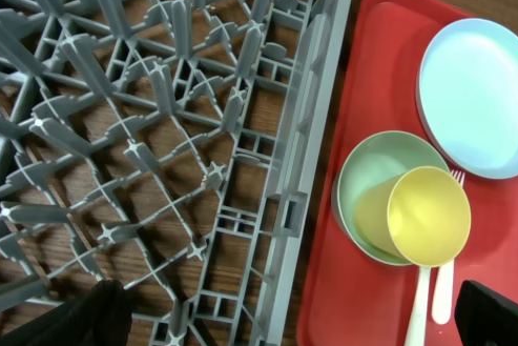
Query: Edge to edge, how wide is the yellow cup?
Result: 0.087 metres
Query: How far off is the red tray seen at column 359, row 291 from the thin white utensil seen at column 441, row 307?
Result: 0.090 metres
